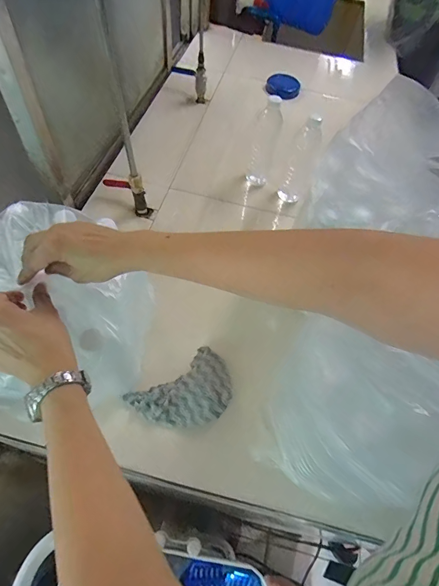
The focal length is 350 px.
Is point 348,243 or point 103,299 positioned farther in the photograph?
point 103,299

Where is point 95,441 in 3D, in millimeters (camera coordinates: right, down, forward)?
(-107, 127, 300)

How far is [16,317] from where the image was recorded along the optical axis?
340 millimetres

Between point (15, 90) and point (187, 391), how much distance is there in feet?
1.764

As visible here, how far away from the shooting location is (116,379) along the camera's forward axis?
511 mm

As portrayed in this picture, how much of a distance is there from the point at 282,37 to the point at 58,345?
1.798m

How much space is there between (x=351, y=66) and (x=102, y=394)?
166.0 cm

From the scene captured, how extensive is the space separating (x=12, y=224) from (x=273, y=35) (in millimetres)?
1659

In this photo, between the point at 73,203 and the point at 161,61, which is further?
the point at 161,61

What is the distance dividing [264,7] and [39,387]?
187.1 centimetres

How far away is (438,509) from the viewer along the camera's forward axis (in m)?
0.250

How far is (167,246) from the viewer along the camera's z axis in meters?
0.334

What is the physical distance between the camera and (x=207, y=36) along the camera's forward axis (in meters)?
1.472

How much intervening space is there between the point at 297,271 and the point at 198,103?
1.064m

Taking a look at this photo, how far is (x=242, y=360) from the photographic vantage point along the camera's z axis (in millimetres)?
673

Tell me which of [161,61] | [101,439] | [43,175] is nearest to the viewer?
[101,439]

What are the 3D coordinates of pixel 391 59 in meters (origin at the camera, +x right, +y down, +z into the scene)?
(0.810, -1.098, 1.648)

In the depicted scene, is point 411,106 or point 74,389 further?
point 411,106

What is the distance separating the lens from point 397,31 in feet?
5.761

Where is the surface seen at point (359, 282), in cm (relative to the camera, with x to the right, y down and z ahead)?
(10.4, -0.8, 25.9)

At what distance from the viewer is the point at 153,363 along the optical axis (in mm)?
642

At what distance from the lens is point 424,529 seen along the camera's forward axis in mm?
251

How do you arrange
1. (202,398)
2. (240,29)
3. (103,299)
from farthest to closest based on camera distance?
(240,29), (202,398), (103,299)
